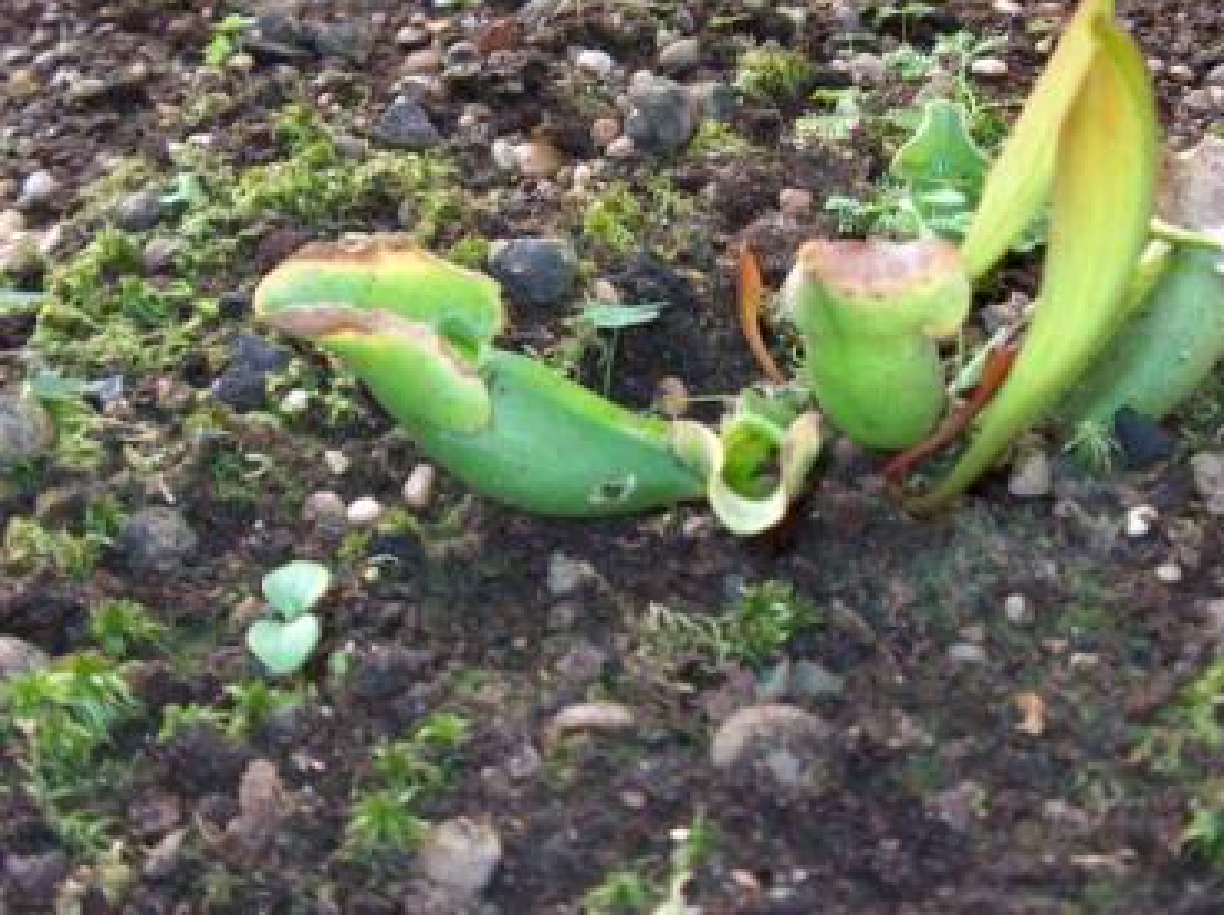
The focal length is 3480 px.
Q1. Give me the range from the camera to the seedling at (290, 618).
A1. roughly 56.5 centimeters

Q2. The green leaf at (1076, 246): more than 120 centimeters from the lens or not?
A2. nope

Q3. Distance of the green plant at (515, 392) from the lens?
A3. roughly 55.4 centimeters

